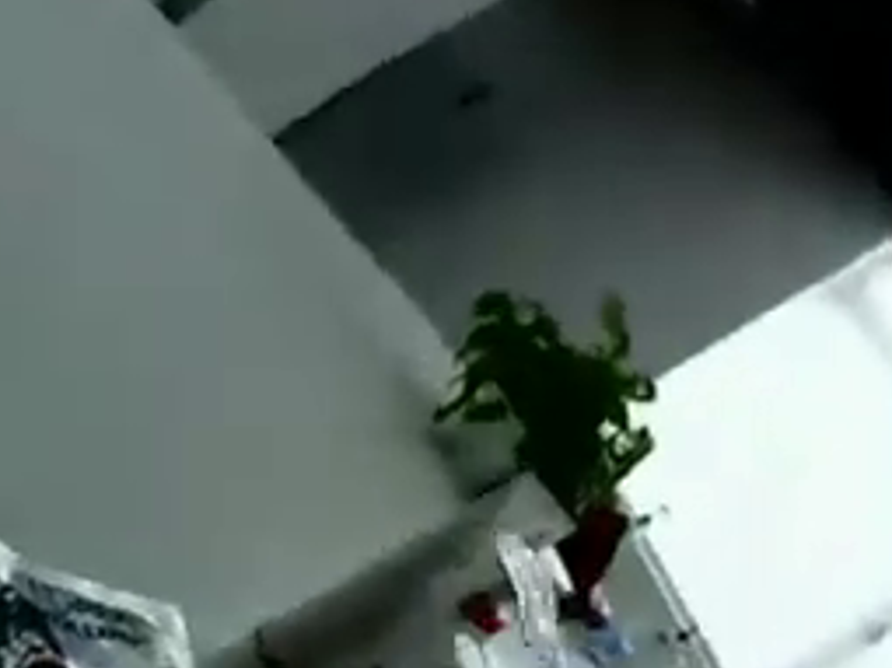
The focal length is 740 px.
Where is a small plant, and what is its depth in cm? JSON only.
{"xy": [522, 379], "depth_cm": 110.3}
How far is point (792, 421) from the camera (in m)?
2.495
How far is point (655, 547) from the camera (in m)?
2.500
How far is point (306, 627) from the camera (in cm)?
32.7
